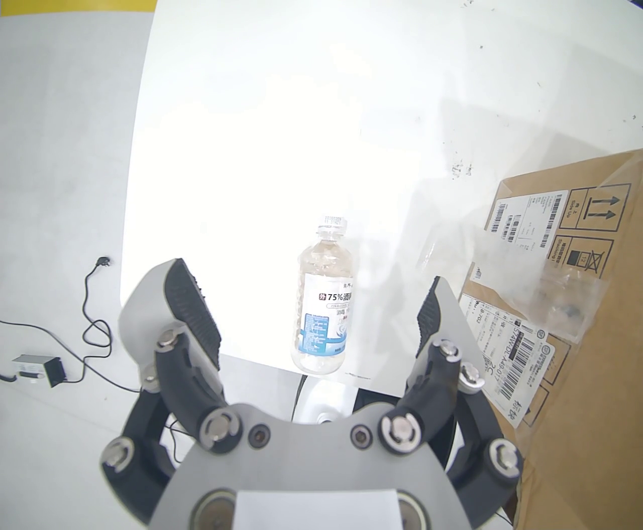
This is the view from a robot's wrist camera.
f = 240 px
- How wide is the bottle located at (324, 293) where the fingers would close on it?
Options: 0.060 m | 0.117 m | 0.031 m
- 0.060 m
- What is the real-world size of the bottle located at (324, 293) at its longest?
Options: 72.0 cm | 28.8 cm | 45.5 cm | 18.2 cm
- 18.2 cm
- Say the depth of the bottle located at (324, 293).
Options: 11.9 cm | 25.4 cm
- 25.4 cm
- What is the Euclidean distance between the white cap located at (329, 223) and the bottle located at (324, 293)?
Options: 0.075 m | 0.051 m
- 0.075 m
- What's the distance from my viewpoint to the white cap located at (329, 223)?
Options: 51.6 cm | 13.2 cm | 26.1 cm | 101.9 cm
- 26.1 cm
